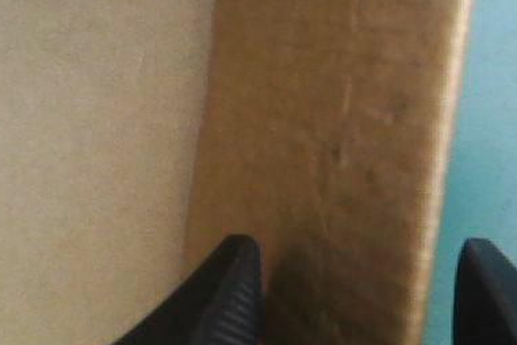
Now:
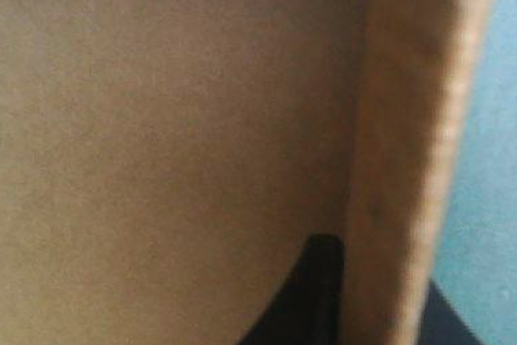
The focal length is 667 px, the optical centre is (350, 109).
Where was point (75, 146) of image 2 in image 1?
out of view
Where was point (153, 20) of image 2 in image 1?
out of view
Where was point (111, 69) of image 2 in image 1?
out of view
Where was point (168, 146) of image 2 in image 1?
out of view
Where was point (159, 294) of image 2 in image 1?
out of view
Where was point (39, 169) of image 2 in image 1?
out of view
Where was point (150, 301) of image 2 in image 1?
out of view
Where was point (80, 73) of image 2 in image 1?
out of view
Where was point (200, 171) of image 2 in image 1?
out of view
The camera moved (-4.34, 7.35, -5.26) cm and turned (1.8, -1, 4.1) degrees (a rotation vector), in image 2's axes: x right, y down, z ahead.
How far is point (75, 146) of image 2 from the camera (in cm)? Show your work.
Same point in image 1: out of view, so can't triangulate
Estimated depth ≈ 17.4 cm
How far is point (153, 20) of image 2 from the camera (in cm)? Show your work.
Same point in image 1: out of view, so can't triangulate
Estimated depth ≈ 16.8 cm
